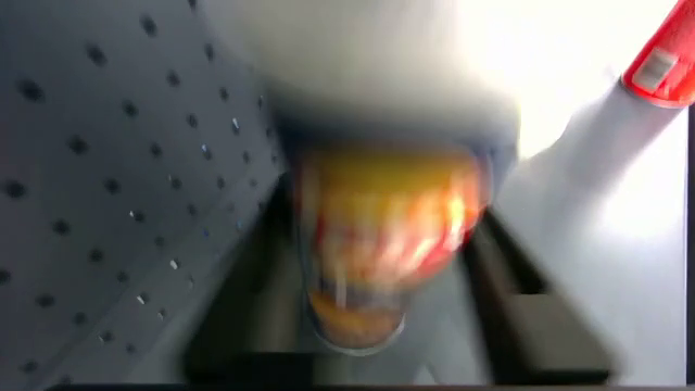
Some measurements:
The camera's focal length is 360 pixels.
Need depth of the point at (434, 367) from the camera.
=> about 204 millimetres
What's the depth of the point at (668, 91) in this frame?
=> about 336 millimetres
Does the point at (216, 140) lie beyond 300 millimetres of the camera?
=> no
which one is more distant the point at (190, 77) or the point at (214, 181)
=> the point at (214, 181)
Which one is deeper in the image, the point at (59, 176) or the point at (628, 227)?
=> the point at (628, 227)
